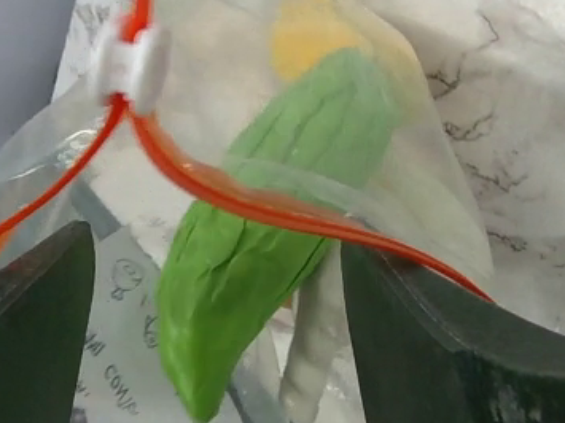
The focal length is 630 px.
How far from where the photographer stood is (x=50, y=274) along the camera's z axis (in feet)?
0.37

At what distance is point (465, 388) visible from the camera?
0.235ft

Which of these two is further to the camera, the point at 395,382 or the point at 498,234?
the point at 498,234

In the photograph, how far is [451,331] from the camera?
0.08m

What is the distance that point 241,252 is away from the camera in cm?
17.7

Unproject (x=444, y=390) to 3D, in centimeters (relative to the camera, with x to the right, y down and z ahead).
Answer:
(1.9, 2.1, 7.9)

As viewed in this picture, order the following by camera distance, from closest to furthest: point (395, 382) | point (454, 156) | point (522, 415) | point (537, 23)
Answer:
point (522, 415), point (395, 382), point (537, 23), point (454, 156)

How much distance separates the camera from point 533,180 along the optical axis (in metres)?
0.28

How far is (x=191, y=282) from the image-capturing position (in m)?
0.18

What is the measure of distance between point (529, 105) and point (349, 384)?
0.18 meters

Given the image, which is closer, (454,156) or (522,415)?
(522,415)

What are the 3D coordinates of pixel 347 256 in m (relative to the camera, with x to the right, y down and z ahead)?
(0.014, 0.010, 0.143)

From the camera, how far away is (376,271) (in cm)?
11.5

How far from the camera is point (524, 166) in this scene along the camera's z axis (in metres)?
0.28

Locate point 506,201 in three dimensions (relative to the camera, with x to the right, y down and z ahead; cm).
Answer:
(10.1, -0.5, 29.0)

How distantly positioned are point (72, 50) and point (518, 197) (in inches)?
17.29

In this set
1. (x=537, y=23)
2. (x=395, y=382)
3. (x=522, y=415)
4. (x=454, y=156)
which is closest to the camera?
(x=522, y=415)

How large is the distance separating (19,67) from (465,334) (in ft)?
2.05

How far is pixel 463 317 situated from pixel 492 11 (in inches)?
9.28

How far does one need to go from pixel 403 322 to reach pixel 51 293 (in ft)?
0.21

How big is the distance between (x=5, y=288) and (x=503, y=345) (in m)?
0.07

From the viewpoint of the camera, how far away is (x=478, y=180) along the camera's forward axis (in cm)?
29.9
